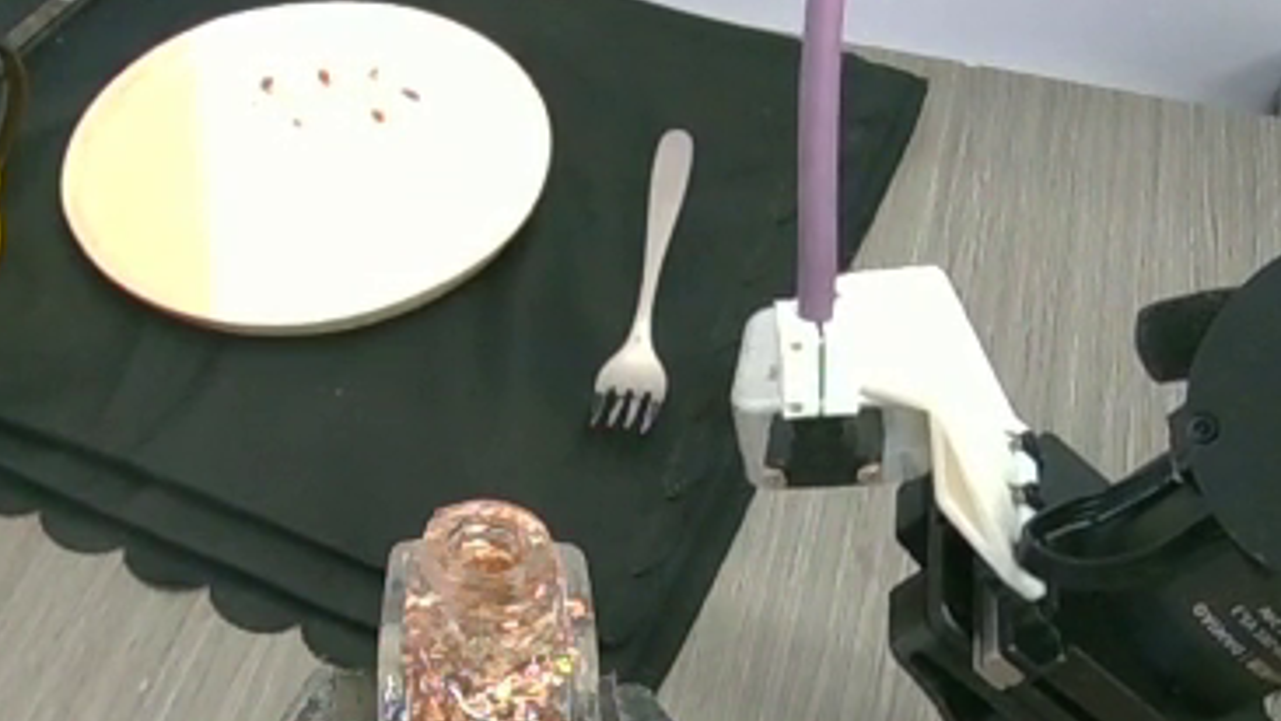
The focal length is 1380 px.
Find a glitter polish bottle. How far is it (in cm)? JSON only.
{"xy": [491, 614], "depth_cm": 12.2}
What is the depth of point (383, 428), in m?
0.515
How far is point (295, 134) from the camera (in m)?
0.608
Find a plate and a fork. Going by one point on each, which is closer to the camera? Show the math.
Plate: pixel (295, 166), depth ≈ 59.5 cm
Fork: pixel (631, 386), depth ≈ 52.0 cm
Compare the depths: 52.0 < 59.5
Closer to the camera: fork
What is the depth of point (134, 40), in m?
0.659
